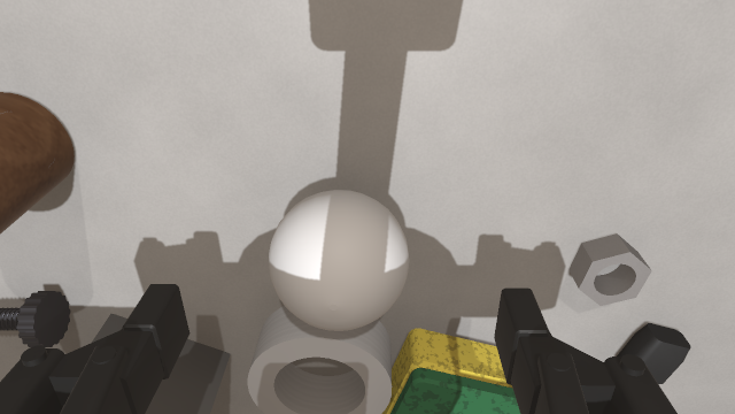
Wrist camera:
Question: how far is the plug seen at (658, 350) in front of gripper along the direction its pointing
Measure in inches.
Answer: About 1.1 in

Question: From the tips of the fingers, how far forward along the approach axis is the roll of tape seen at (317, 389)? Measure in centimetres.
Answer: About 3.2 cm

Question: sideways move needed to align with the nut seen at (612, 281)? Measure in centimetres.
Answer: Right 8.7 cm

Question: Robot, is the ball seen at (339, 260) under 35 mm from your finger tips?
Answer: Yes

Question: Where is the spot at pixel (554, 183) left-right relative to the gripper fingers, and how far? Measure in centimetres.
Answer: Right 6.3 cm

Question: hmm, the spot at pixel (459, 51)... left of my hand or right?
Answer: Right

